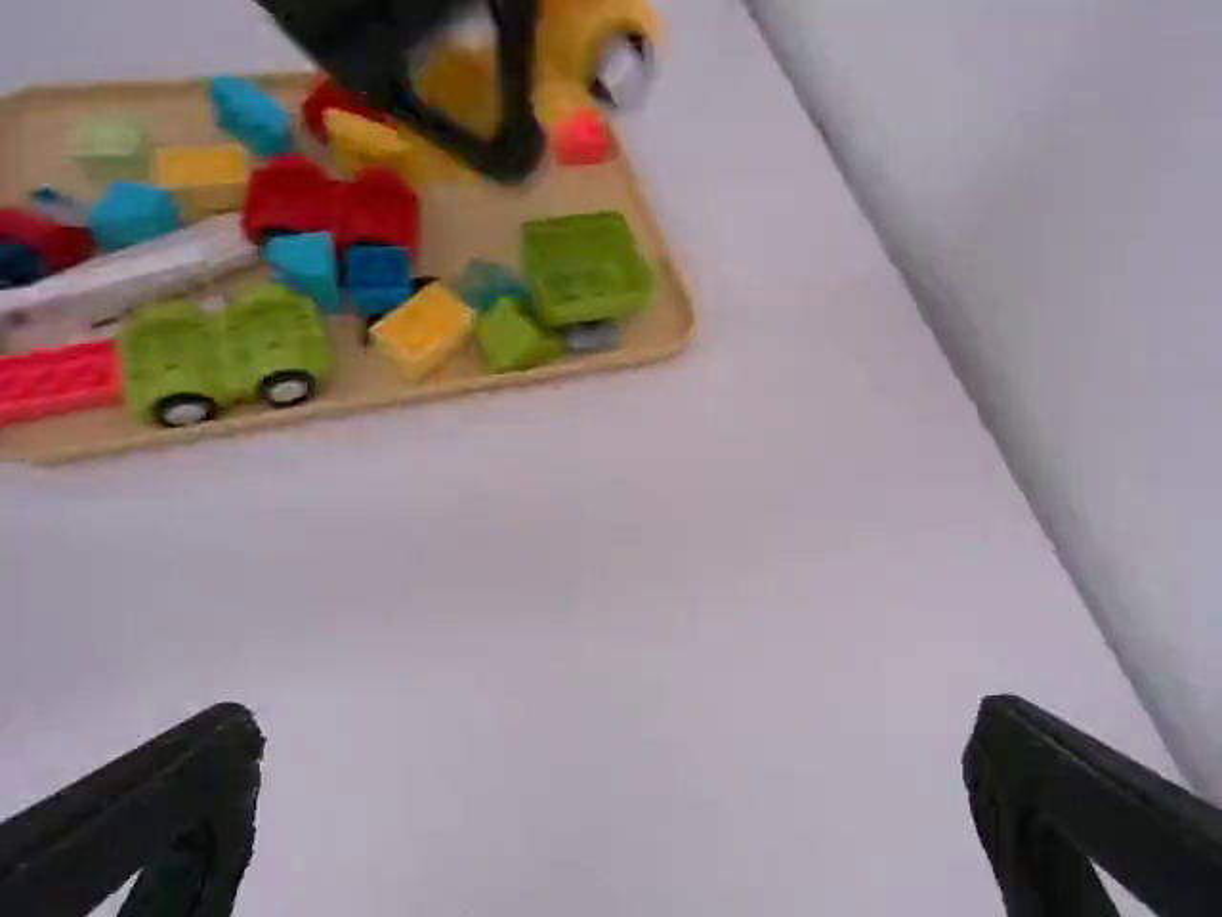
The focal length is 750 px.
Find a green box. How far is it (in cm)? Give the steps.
Pixel: (587, 272)
Endpoints: (527, 276), (644, 259)
Apparent size = √((644 - 527)² + (276 - 259)²) = 118 px
Physical size ≈ 6.9 cm
Distance from the camera = focal length · physical size / apparent size = 750 · 6.9 / 118 = 43.9 cm
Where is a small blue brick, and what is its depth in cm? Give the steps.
Pixel: (138, 211)
Endpoints: (121, 182), (141, 242)
Apparent size = √((141 - 121)² + (242 - 182)²) = 63 px
Physical size ≈ 3.3 cm
Distance from the camera = focal length · physical size / apparent size = 750 · 3.3 / 63 = 39.3 cm
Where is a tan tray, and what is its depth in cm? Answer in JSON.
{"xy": [472, 218], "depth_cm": 47.4}
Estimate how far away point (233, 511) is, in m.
0.36
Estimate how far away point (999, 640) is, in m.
0.40
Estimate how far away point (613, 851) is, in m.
0.32
